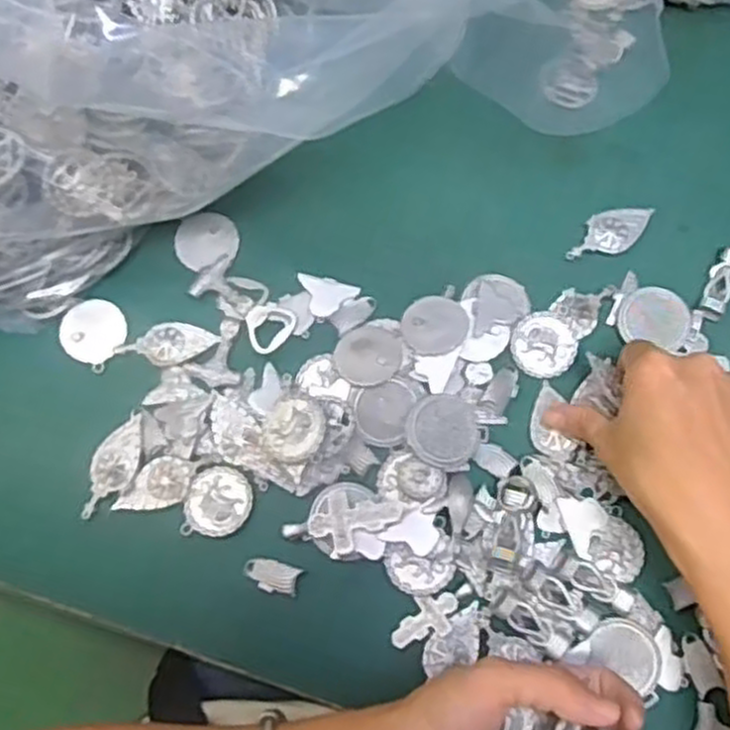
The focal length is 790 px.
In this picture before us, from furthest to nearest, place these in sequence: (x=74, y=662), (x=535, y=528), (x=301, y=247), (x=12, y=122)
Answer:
(x=74, y=662)
(x=301, y=247)
(x=535, y=528)
(x=12, y=122)

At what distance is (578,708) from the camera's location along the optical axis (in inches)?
13.08

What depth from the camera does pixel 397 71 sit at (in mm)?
479

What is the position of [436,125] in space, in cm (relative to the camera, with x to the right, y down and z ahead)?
(4.4, -14.8, 48.5)

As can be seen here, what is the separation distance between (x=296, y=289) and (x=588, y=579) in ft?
0.751

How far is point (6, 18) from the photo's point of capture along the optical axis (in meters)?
0.372

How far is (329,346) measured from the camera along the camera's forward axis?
0.450 m

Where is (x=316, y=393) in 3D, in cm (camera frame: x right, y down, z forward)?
(-2.7, 1.6, 44.1)

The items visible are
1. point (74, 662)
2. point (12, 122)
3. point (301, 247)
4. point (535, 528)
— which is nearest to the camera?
point (12, 122)

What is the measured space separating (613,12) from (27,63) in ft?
1.166

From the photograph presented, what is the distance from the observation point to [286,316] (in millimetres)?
448

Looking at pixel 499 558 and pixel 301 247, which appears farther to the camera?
pixel 301 247

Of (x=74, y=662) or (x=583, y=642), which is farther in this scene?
(x=74, y=662)

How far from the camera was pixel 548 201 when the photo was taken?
1.551ft

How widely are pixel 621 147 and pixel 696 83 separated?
68 millimetres

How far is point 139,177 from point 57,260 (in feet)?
0.238

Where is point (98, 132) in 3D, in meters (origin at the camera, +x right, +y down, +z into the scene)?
(-0.135, -0.118, 0.400)

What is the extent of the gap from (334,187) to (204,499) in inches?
7.84

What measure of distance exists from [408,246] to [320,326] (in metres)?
0.074

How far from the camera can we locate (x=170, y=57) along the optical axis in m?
0.406

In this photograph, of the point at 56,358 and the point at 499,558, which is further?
the point at 56,358

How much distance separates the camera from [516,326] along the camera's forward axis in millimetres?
449

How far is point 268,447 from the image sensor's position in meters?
0.430
